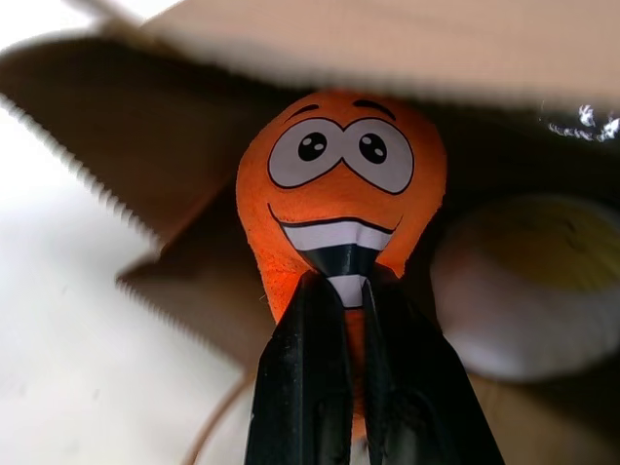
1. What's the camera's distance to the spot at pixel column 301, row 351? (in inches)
2.6 inches.
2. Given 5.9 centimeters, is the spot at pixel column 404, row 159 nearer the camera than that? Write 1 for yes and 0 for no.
0
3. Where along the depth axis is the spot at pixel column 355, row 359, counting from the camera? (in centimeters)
About 8.0 centimeters.
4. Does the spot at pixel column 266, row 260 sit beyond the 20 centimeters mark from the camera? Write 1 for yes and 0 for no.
0
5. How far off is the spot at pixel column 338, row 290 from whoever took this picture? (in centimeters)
It's 8.4 centimeters away.
